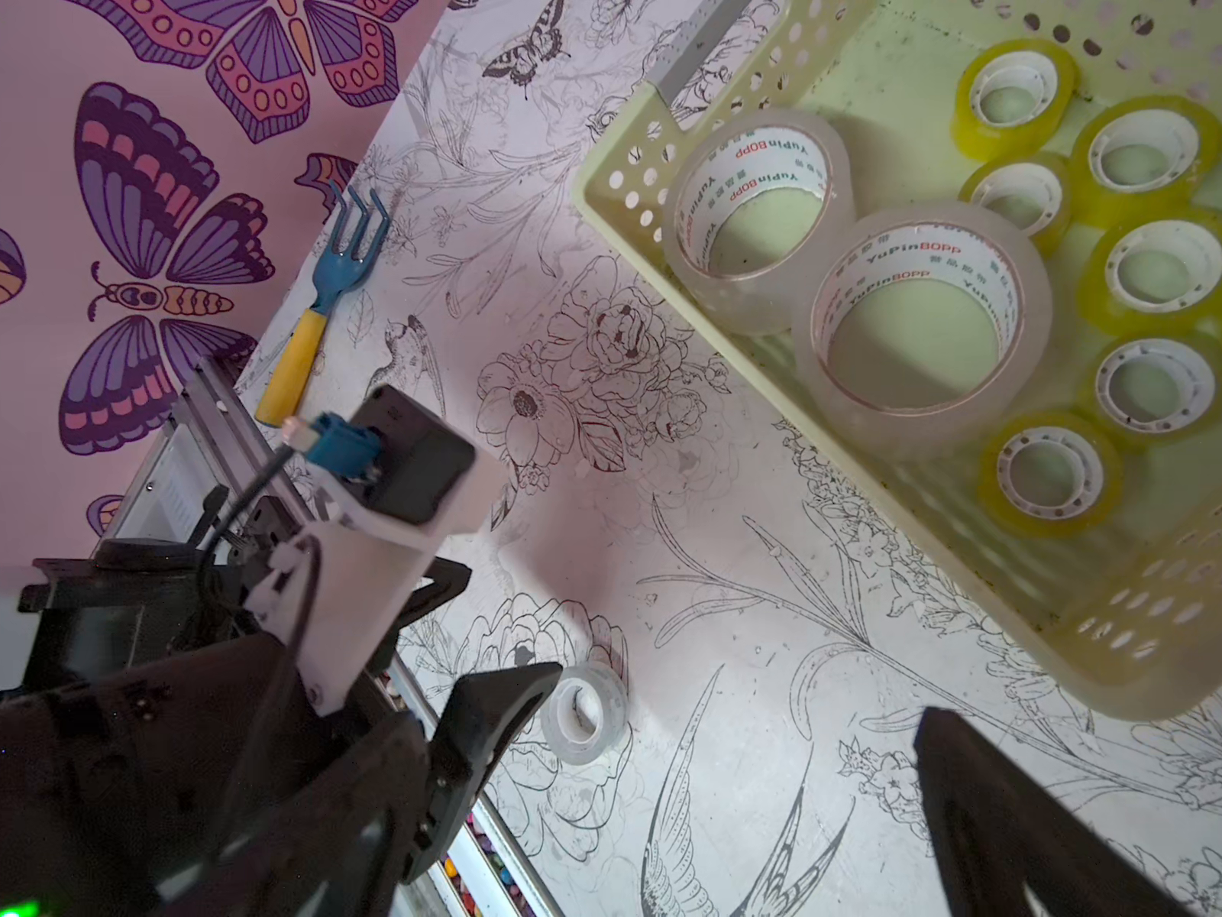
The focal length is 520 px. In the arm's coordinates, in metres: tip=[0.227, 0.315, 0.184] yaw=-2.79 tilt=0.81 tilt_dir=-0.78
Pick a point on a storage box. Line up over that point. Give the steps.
Storage box: pixel (1142, 636)
Going straight down, the gripper lands at: (819, 652)
Offset right in the picture: about 0.105 m
Offset up in the picture: about 0.015 m
Picture right, in the arm's axes = (cos(yaw), sin(yaw)) = (cos(-2.79), sin(-2.79)) = (-0.939, -0.344)
Picture up, in the arm's axes = (-sin(yaw), cos(yaw)) = (0.344, -0.939)
Move = offset right * picture right + offset up * picture up = 0.105 * (-0.939, -0.344) + 0.015 * (0.344, -0.939) = (-0.093, -0.050) m
New position = tip + move = (0.227, 0.315) + (-0.093, -0.050) = (0.134, 0.265) m
Length of the move = sqrt((-0.093)^2 + (-0.050)^2) = 0.106 m
Lined up before the move (within 0.02 m)? 0.106 >= 0.02, so no
